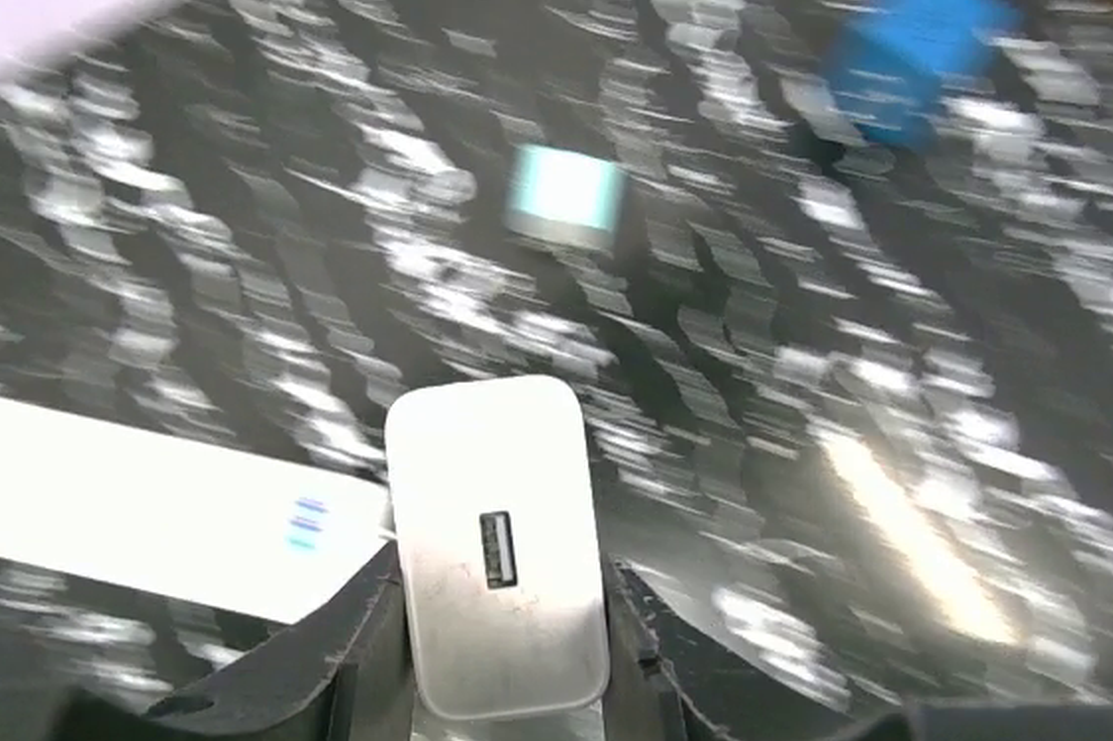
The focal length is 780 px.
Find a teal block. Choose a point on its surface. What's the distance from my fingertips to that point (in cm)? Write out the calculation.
Where the fingertips would meet: at (513, 575), depth ≈ 14.9 cm
Teal block: at (565, 191), depth ≈ 42.8 cm
Ahead = object depth - fingertip depth = 42.8 - 14.9 = 27.9 cm
Right of the fingertips ≈ 2.5 cm
Down from the fingertips ≈ -17.7 cm
Total distance = √(ahead² + right² + down²) = √(27.9² + 2.5² + (-17.7)²) = 33.1 cm
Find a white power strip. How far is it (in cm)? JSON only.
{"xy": [86, 498], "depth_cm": 41.0}
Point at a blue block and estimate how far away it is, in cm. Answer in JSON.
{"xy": [908, 62], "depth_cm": 41.6}
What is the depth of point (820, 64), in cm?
48.4
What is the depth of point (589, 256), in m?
0.453
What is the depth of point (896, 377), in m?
0.445
